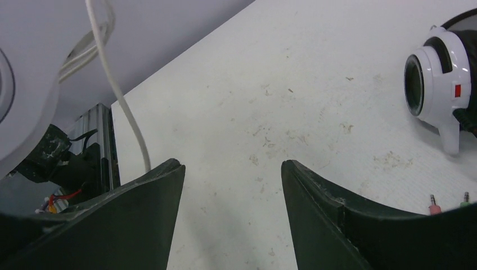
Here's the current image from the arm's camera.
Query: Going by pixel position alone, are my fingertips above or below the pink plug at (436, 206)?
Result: In the photo, the fingertips are above the pink plug at (436, 206).
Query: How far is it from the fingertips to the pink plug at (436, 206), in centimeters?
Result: It measures 21.1 cm.
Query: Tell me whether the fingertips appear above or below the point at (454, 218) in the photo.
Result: In the photo, the fingertips are above the point at (454, 218).
